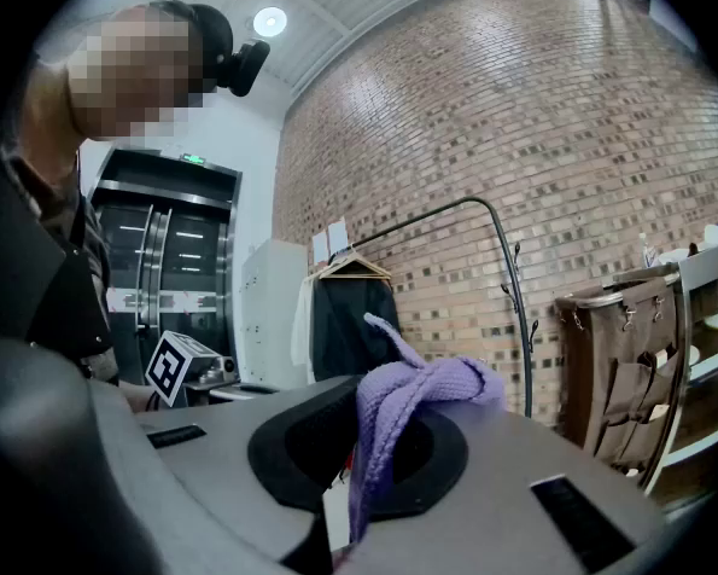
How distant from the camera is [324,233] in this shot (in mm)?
1638

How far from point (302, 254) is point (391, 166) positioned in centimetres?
114.4

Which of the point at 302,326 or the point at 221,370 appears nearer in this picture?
the point at 221,370

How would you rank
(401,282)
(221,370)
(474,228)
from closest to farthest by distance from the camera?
(221,370)
(474,228)
(401,282)

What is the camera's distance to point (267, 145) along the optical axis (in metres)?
2.643

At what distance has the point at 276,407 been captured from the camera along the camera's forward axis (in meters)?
0.066

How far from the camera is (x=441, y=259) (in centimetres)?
94.4

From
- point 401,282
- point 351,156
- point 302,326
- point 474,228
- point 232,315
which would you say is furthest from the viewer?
point 232,315

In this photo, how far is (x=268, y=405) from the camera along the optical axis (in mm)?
67

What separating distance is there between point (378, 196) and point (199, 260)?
2318mm

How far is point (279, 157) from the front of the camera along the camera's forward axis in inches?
105.57

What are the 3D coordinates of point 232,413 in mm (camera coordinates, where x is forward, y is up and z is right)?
(54, -48, -49)

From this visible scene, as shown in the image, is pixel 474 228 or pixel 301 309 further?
pixel 301 309

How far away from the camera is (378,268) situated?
1.126 metres

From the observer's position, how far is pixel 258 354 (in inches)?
60.84

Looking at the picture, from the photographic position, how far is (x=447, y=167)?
902 mm

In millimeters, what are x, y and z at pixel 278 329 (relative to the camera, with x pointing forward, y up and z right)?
(1450, -350, -677)

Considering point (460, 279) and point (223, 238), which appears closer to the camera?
point (460, 279)

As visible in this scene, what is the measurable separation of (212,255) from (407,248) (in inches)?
95.48

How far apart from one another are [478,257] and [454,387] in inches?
37.18

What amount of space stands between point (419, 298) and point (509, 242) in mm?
568

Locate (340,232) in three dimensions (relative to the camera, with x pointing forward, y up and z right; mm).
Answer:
(1491, 461, -154)

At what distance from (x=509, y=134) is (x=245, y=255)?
287.0cm
